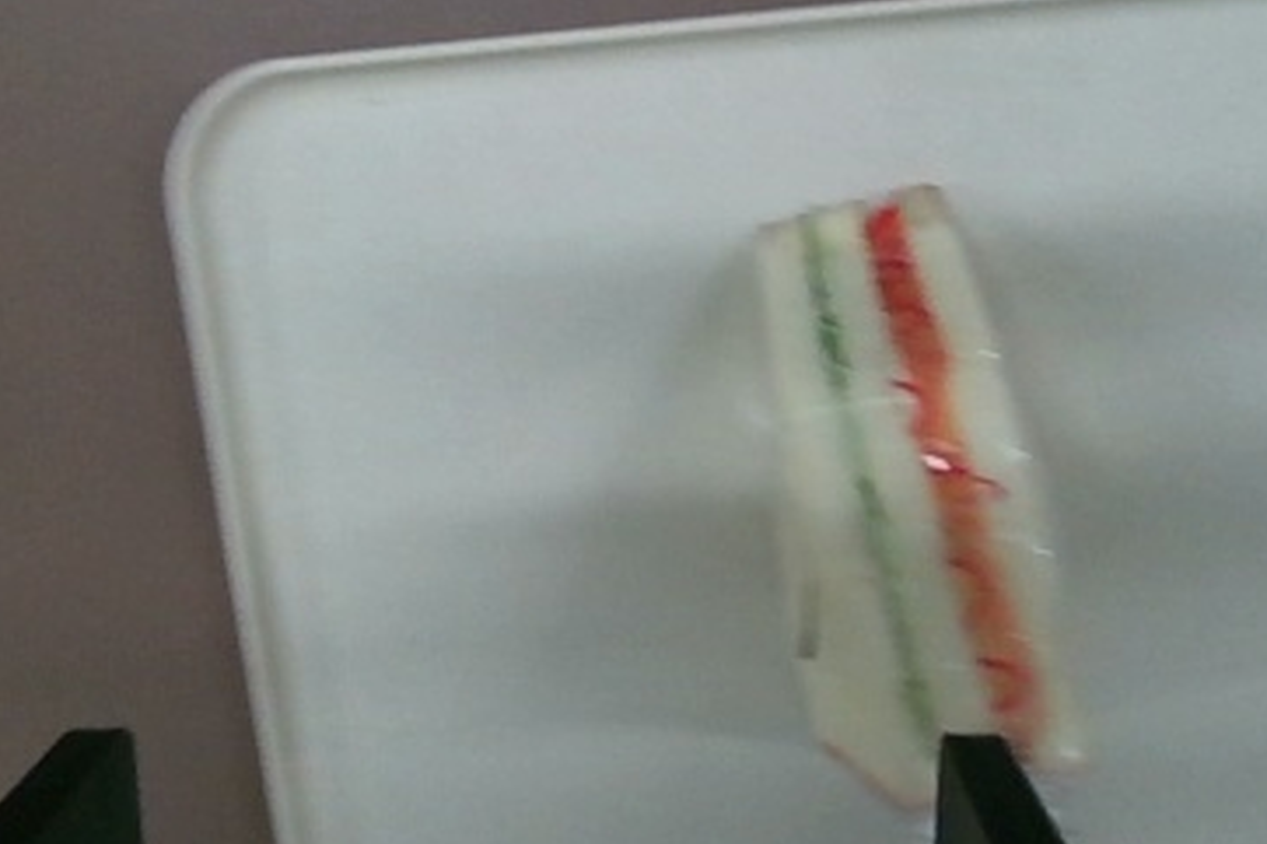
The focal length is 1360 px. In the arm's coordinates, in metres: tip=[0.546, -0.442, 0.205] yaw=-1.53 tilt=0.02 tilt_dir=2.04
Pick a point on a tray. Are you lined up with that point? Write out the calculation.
Tray: at (470, 513)
Spot straight below the gripper: (616, 380)
Error right in the picture ~ -0.041 m
Error up in the picture ~ -0.036 m
Picture right, in the arm's axes = (cos(yaw), sin(yaw)) = (cos(-1.53), sin(-1.53)) = (0.041, -0.999)
Picture up, in the arm's axes = (-sin(yaw), cos(yaw)) = (0.999, 0.041)
Move = error right * picture right + error up * picture up = -0.041 * (0.041, -0.999) + (-0.036) * (0.999, 0.041) = (-0.038, 0.039) m
Goal = tip + move = (0.546, -0.442) + (-0.038, 0.039) = (0.508, -0.403) m
Distance to move = sqrt((-0.038)**2 + 0.039**2) = 0.054 m
Lined up (within 0.02 m)? 0.054 >= 0.02, so no
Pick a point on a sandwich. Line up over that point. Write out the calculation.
Sandwich: at (911, 495)
Spot straight below the gripper: (616, 380)
Error right in the picture ~ 0.068 m
Error up in the picture ~ -0.013 m
Picture right, in the arm's axes = (cos(yaw), sin(yaw)) = (cos(-1.53), sin(-1.53)) = (0.041, -0.999)
Picture up, in the arm's axes = (-sin(yaw), cos(yaw)) = (0.999, 0.041)
Move = error right * picture right + error up * picture up = 0.068 * (0.041, -0.999) + (-0.013) * (0.999, 0.041) = (-0.010, -0.068) m
Goal = tip + move = (0.546, -0.442) + (-0.010, -0.068) = (0.536, -0.510) m
Distance to move = sqrt((-0.010)**2 + (-0.068)**2) = 0.069 m
Lined up before moving (within 0.02 m)? 0.069 >= 0.02, so no
